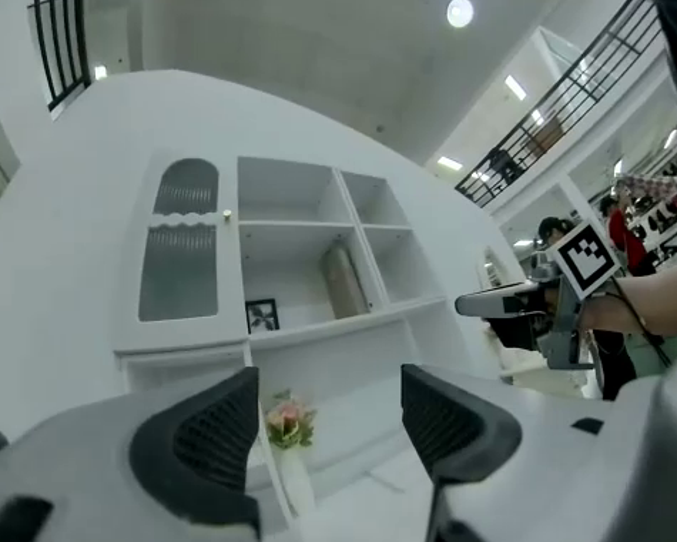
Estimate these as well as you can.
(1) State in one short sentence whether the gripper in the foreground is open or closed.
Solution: The gripper is open, with a clear gap between its jaws.
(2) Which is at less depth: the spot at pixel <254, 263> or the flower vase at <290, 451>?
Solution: the flower vase at <290, 451>
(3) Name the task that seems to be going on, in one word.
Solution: Tidying
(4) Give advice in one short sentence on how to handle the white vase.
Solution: Grip the vase gently around its body and keep it upright so it doesn't tip or break.
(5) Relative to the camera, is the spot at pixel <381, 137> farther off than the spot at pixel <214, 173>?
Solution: yes
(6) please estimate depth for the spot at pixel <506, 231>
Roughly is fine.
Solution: 13 feet
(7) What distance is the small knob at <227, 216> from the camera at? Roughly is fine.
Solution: 2 feet
